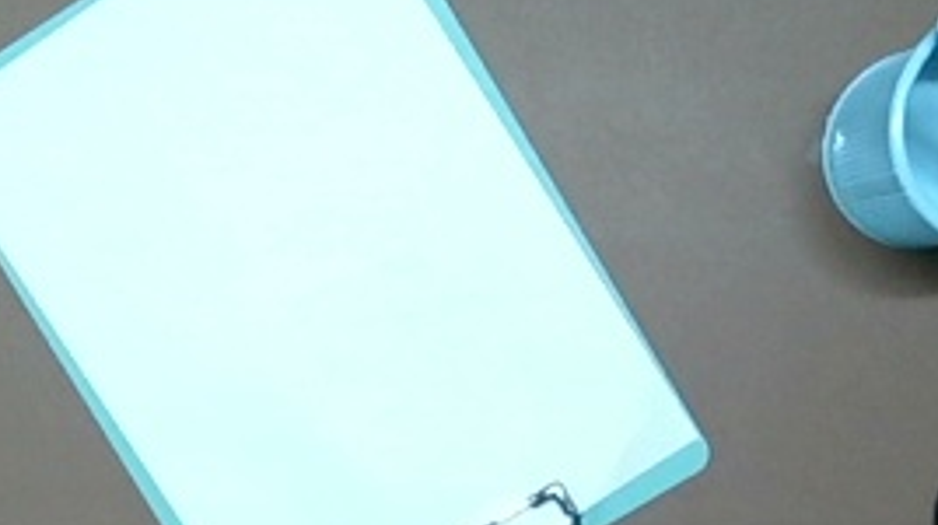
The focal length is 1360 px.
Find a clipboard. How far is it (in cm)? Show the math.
Position in the image: (271, 215)
Edge pixels: (93, 412), (529, 146)
Size in the image = √((529 - 93)² + (412 - 146)²) = 511 px
True size ≈ 22.1 cm
Distance from the camera = focal length · true size / size in the image = 1360 · 22.1 / 511 = 58.8 cm
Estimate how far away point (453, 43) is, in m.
0.57
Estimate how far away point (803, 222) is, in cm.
57.2
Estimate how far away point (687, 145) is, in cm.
57.2
